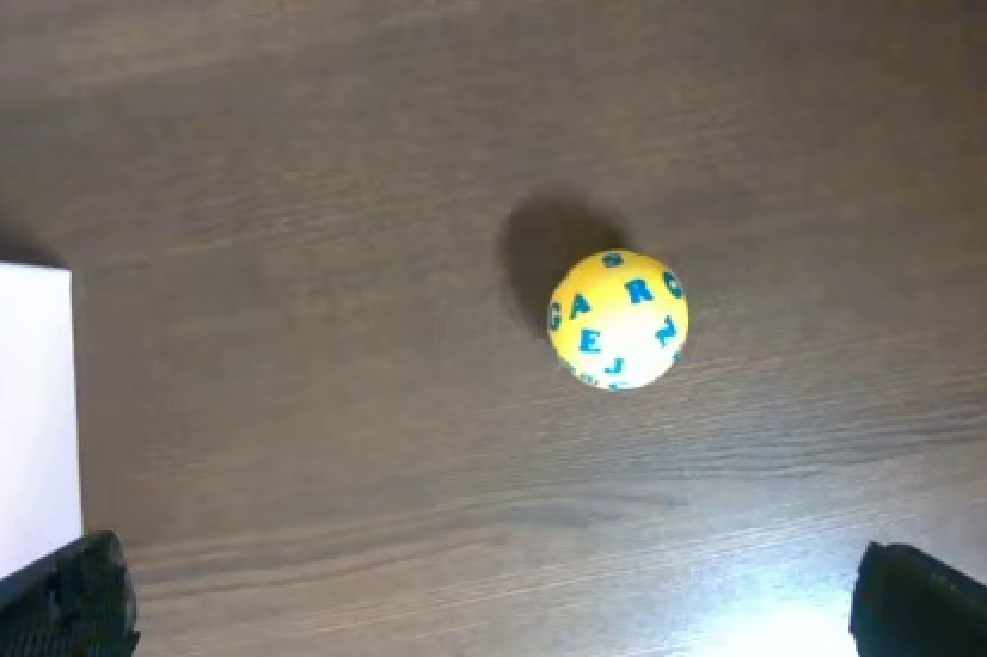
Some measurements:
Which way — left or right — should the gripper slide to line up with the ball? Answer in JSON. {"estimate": "right"}
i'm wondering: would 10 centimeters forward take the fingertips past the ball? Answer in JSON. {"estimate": false}
